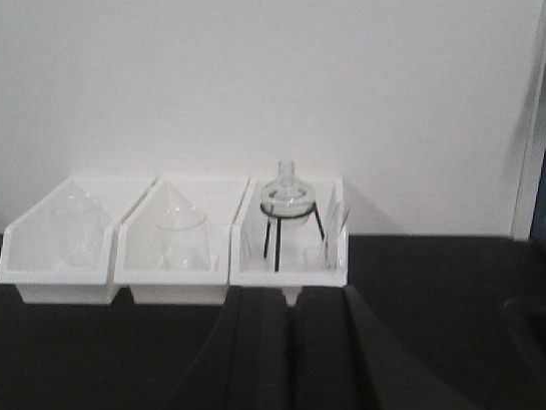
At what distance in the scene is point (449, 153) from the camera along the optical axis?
782 millimetres

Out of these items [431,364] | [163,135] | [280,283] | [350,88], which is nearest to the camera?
[431,364]

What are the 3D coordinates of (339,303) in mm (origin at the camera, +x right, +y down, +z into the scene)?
(15, 23, 115)

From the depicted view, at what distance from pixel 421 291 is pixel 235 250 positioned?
0.889 ft

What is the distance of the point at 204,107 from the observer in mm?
790

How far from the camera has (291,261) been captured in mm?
713

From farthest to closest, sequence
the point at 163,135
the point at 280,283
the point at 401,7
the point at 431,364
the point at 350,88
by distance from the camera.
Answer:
the point at 163,135, the point at 350,88, the point at 401,7, the point at 280,283, the point at 431,364

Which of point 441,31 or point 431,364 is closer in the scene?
point 431,364

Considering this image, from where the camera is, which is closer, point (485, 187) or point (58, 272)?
point (58, 272)

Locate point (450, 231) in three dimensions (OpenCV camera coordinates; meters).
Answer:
(0.302, 0.044, 0.839)

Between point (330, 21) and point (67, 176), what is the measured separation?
0.511 meters

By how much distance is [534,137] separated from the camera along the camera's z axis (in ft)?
2.449

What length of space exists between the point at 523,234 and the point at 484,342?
28.0cm

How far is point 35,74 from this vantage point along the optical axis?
794 mm

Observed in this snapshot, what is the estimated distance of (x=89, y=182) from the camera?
2.823ft

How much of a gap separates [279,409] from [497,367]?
576 mm

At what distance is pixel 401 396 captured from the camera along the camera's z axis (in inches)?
2.97

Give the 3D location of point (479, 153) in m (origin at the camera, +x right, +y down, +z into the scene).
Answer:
(0.328, -0.081, 0.777)

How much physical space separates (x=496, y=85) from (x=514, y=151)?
0.369 ft

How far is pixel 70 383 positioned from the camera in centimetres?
58.9

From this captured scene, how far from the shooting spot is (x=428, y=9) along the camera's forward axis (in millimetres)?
698

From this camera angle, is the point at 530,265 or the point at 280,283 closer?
the point at 280,283

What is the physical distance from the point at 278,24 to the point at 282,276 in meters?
0.368
